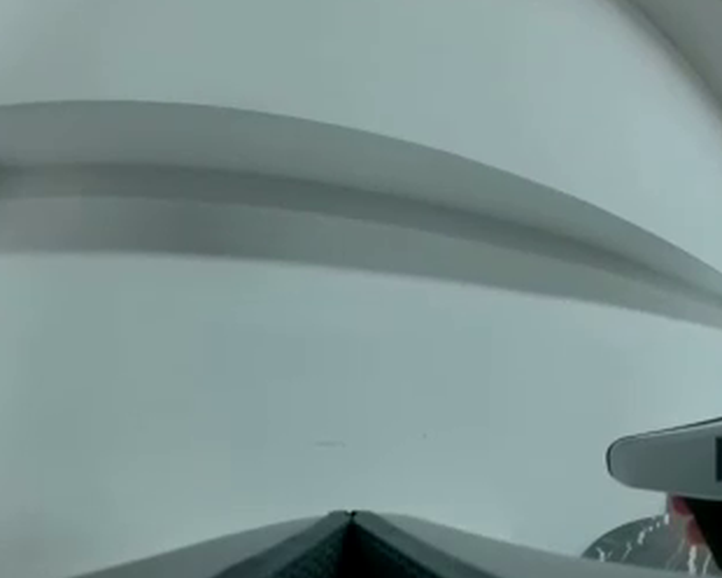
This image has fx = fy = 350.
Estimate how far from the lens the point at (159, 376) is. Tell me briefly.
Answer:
The point at (159, 376) is at a depth of 17 in.
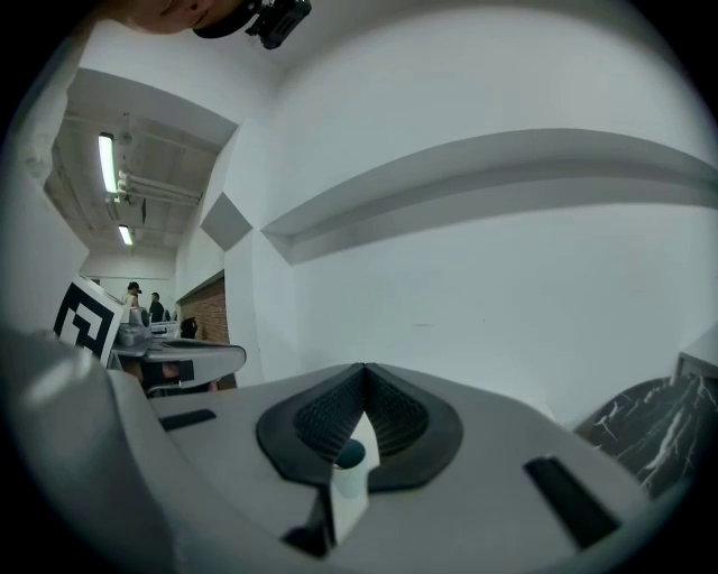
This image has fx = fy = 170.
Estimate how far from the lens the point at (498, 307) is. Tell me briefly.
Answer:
The point at (498, 307) is at a depth of 15 in.
